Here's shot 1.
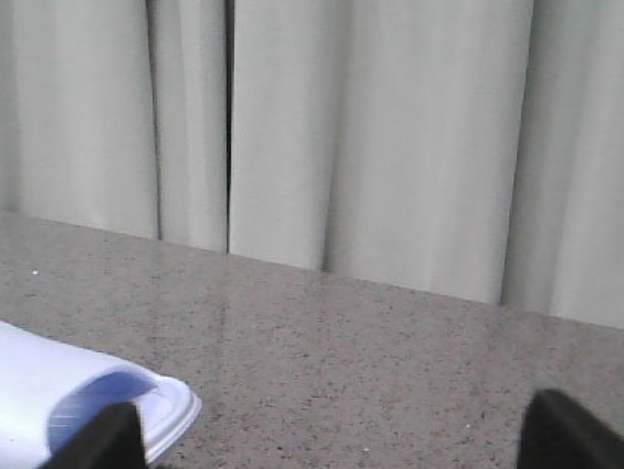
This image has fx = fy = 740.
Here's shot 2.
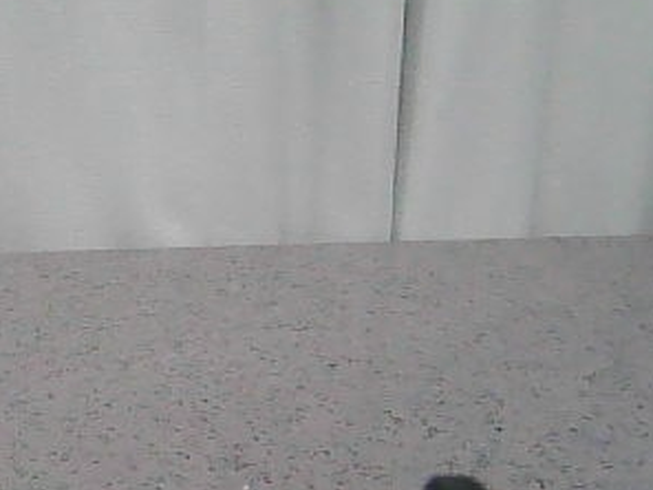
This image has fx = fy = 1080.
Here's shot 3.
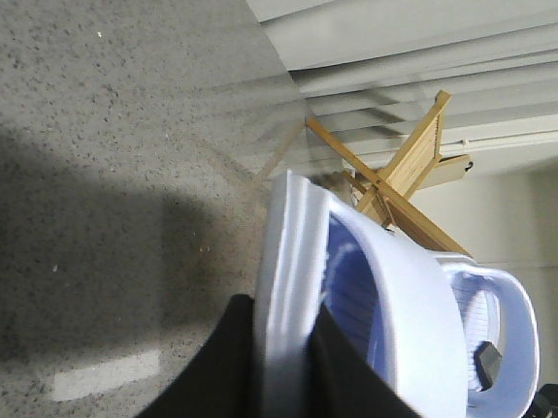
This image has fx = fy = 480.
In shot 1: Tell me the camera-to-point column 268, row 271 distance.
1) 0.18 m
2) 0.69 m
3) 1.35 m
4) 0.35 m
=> 2) 0.69 m
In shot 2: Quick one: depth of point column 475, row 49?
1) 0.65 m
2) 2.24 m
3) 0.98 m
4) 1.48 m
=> 1) 0.65 m
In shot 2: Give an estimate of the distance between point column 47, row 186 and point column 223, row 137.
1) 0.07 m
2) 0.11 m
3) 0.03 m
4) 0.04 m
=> 2) 0.11 m
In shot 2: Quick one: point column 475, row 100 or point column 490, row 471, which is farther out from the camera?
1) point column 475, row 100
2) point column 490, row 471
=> 1) point column 475, row 100
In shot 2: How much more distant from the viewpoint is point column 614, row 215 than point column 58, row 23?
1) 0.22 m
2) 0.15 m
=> 2) 0.15 m
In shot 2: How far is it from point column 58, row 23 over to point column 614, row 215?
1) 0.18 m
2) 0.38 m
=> 2) 0.38 m
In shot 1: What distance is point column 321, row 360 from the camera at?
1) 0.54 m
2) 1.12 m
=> 1) 0.54 m
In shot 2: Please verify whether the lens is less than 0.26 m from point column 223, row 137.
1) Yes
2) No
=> 2) No
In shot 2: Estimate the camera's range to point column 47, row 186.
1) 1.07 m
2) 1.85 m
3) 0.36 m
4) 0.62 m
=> 4) 0.62 m
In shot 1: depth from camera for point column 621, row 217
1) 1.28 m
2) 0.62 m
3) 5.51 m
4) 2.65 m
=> 2) 0.62 m
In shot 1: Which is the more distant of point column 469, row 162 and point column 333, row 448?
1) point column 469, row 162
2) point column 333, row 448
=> 1) point column 469, row 162
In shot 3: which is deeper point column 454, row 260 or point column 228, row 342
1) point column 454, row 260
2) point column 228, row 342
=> 1) point column 454, row 260
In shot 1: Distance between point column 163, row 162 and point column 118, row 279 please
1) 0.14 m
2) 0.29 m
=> 1) 0.14 m
